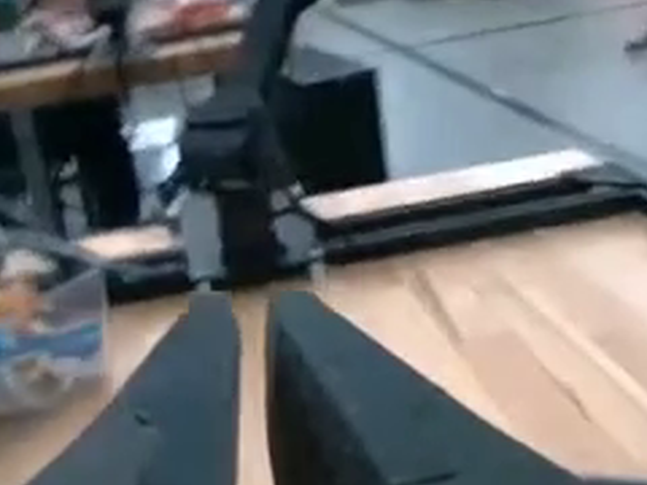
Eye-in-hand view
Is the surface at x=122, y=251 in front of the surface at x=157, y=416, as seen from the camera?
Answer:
no
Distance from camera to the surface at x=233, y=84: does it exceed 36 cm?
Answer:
yes
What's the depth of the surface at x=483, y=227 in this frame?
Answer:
The surface at x=483, y=227 sits about 85 cm away.
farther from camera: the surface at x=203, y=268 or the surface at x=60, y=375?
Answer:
The surface at x=203, y=268.
